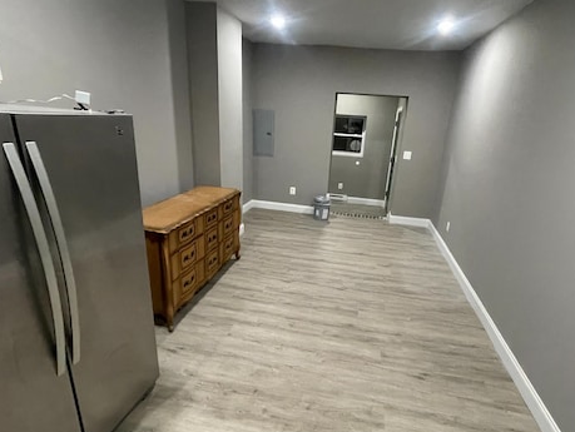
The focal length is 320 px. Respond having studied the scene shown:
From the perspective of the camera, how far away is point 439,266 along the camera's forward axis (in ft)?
12.6

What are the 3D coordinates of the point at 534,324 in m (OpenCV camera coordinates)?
(1.62, 0.71, 1.94)

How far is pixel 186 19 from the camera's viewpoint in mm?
3436

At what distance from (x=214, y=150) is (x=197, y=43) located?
3.55ft

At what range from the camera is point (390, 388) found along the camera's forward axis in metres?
2.00

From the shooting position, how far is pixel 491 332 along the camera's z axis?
2.49 m

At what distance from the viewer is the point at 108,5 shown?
2505 millimetres

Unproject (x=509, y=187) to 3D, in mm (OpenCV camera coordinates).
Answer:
(1874, -241, 2562)

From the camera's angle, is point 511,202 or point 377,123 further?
point 377,123

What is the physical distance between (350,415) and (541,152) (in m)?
2.18

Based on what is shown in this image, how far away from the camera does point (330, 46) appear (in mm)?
4964

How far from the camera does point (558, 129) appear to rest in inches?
77.9

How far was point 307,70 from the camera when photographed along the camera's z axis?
511cm

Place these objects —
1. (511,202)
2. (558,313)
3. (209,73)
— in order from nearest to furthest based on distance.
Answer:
(558,313), (511,202), (209,73)

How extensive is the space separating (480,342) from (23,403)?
2.83m

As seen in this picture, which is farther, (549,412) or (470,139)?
(470,139)

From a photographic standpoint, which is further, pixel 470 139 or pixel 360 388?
pixel 470 139

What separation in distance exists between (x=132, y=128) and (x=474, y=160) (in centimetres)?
342

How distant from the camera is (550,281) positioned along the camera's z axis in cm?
185

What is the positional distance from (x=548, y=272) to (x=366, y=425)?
1.47 metres

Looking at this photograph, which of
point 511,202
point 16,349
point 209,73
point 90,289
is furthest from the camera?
point 209,73

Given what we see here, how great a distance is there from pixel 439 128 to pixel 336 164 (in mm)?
2618

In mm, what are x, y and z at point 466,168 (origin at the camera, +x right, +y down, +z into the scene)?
(2174, -570, 3725)
